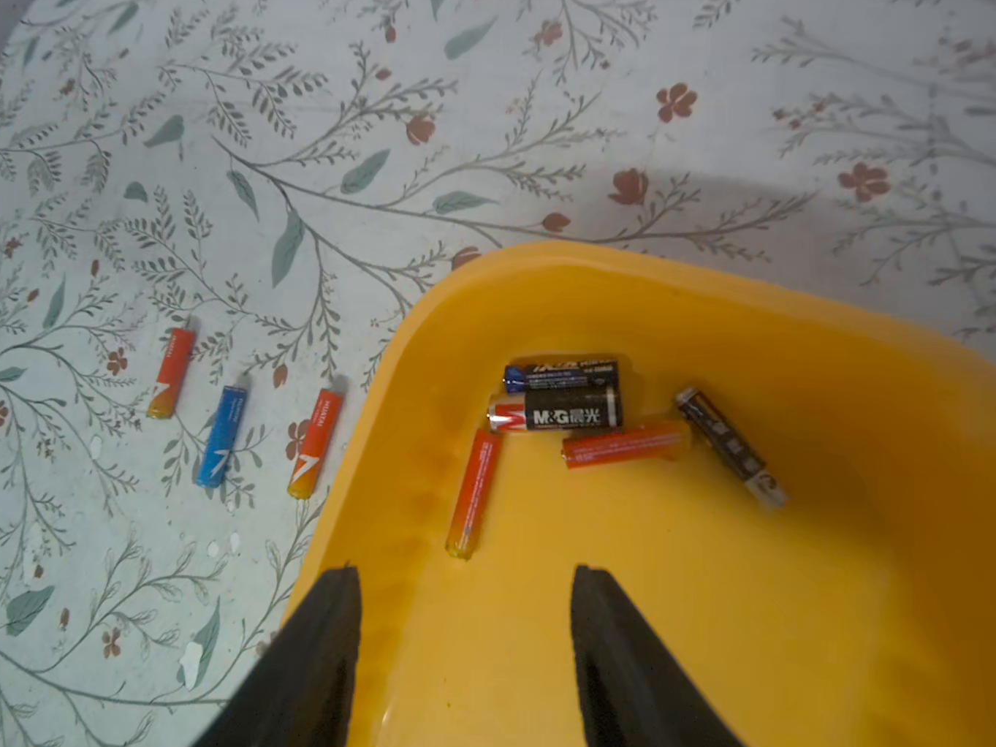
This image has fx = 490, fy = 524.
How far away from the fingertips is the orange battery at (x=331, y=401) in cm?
Roughly 13.7 centimeters.
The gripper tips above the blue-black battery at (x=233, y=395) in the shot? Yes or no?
No.
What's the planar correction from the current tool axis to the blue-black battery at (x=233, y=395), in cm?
11.2 centimeters left, 4.6 centimeters down.
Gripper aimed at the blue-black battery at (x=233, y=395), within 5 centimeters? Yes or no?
No.
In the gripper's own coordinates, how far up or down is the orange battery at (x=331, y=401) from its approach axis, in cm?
3.9 centimeters down.
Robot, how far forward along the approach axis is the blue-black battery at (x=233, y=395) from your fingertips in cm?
Roughly 13.1 centimeters.
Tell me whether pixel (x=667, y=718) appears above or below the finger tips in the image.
Below.
